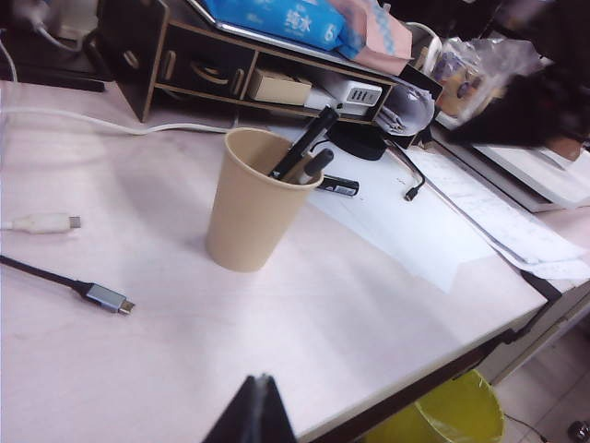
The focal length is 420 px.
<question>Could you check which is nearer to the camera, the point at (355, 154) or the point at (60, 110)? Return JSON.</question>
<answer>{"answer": "point at (60, 110)"}</answer>
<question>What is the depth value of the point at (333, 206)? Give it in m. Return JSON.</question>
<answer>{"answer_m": 0.474}</answer>
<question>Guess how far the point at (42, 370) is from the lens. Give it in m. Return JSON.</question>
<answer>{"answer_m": 0.213}</answer>
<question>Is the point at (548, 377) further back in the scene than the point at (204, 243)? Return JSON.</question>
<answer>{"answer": true}</answer>
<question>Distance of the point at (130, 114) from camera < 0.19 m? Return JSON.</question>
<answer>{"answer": false}</answer>
